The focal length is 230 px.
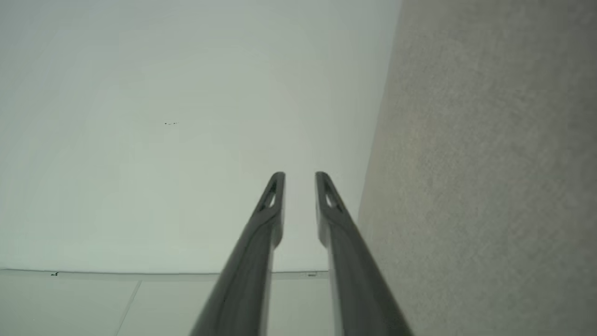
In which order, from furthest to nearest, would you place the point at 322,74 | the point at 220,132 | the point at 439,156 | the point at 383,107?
the point at 220,132, the point at 322,74, the point at 383,107, the point at 439,156

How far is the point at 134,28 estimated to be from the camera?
47.8cm

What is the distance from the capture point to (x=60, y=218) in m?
0.788

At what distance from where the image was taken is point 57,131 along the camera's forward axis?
1.974 feet

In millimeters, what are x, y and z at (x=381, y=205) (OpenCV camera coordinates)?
(130, 59, 359)

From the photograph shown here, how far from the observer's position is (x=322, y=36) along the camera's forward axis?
0.486 m

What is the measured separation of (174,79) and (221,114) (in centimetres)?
13.4

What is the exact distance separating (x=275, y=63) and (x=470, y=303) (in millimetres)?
524

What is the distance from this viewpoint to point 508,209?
14.2 centimetres

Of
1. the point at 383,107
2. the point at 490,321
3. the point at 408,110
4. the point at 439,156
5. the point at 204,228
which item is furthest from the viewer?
the point at 204,228

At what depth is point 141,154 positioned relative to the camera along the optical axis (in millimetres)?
653

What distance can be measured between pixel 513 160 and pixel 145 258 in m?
1.160

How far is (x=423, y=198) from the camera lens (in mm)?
236

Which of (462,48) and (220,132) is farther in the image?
(220,132)

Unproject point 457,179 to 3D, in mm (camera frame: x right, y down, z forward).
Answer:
(130, 10, 185)

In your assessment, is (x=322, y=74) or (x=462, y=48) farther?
(x=322, y=74)

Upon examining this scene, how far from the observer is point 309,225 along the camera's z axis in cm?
83.9

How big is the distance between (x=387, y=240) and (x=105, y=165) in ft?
2.614

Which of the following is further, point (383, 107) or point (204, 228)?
point (204, 228)

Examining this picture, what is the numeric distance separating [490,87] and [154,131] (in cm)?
70.0

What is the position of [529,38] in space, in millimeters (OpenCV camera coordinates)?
(132, -74, 123)

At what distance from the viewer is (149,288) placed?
841mm

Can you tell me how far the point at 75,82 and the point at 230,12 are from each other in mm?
430
